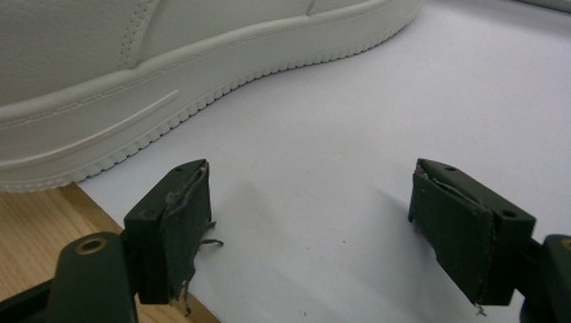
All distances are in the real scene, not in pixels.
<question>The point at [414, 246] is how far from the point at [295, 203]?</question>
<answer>That's roughly 1.7 in.</answer>
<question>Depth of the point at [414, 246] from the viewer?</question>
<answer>That's 3.8 in.</answer>
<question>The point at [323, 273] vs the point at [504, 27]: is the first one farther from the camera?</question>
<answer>no</answer>
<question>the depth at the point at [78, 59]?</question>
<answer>Estimated at 3.7 in.</answer>
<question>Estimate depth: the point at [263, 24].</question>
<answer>The point at [263, 24] sits about 5.1 in away.</answer>
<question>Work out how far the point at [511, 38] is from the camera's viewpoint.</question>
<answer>That's 7.1 in.</answer>
